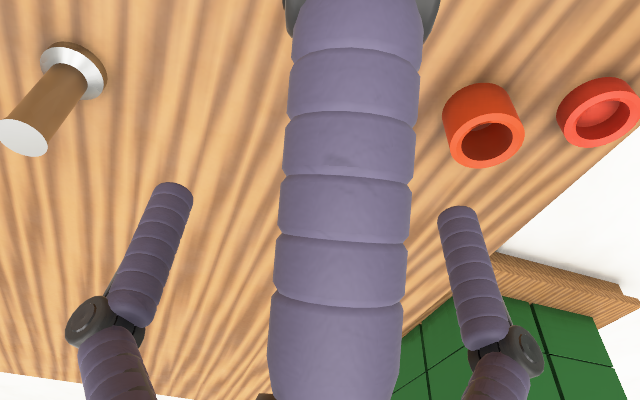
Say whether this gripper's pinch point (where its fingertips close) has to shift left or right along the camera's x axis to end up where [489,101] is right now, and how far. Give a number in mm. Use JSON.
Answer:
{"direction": "right", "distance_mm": 119}

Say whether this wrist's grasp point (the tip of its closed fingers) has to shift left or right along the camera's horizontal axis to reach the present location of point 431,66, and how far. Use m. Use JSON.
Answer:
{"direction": "right", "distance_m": 0.080}

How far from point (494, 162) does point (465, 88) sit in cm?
6.0

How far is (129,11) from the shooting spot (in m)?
0.28

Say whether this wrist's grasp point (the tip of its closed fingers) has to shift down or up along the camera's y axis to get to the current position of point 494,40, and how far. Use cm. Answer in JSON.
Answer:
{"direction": "up", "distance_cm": 9.1}

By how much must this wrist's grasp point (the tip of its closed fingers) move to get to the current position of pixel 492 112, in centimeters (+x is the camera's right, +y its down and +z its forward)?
(11.7, -4.2, 16.1)

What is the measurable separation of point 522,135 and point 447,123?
0.05 metres

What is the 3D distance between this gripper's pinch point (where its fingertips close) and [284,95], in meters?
0.21

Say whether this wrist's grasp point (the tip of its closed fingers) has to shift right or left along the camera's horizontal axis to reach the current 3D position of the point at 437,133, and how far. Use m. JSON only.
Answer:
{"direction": "right", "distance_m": 0.097}

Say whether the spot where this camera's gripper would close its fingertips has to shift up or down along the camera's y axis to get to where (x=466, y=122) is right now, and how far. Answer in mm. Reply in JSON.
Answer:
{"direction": "up", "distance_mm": 36}

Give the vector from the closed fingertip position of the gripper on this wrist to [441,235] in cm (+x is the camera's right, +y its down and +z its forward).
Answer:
(4.1, 3.1, 1.6)

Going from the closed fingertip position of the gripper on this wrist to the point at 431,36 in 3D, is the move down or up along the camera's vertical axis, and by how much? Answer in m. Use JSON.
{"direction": "up", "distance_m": 0.094}

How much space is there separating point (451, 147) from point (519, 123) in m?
0.05

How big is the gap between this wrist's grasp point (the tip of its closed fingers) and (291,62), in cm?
19.8

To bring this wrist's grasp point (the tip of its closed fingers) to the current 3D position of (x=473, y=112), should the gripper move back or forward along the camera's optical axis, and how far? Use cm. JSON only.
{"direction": "forward", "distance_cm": 16.7}

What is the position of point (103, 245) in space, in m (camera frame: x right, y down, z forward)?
(-0.250, 0.053, 0.488)

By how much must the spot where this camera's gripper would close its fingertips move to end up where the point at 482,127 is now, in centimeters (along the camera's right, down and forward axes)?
(13.1, -4.1, 21.4)

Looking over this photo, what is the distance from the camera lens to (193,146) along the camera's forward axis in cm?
37.2

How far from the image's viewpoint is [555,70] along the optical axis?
306mm

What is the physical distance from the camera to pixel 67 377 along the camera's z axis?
2.690 ft
